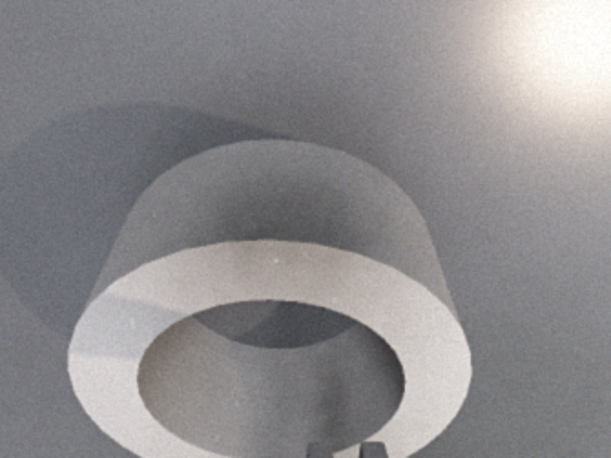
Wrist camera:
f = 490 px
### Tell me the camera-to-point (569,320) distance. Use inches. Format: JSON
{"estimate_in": 7.6}

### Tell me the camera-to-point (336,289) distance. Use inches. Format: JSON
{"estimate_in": 4.6}

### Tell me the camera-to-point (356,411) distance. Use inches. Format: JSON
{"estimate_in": 6.5}

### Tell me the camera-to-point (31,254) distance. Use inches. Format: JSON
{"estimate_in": 6.7}

